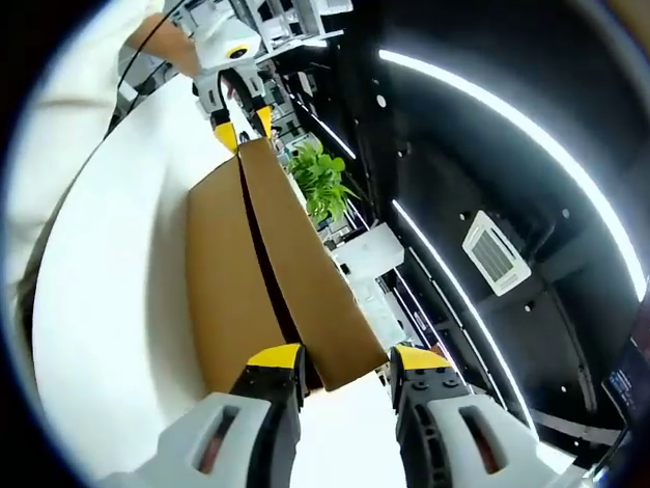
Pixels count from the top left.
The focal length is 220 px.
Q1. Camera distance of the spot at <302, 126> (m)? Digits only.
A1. 5.17

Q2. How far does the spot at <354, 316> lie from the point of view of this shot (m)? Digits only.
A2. 0.12

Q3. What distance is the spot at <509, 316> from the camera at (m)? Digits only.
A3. 2.32

